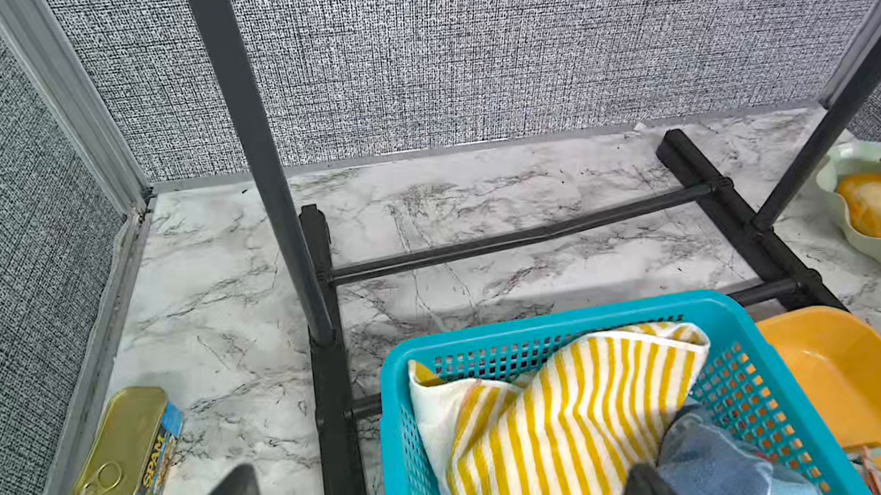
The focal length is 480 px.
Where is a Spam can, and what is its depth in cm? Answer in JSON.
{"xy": [131, 454], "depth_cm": 41.2}
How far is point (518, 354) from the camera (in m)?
0.44
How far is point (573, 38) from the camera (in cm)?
69.1
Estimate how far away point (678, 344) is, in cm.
42.2
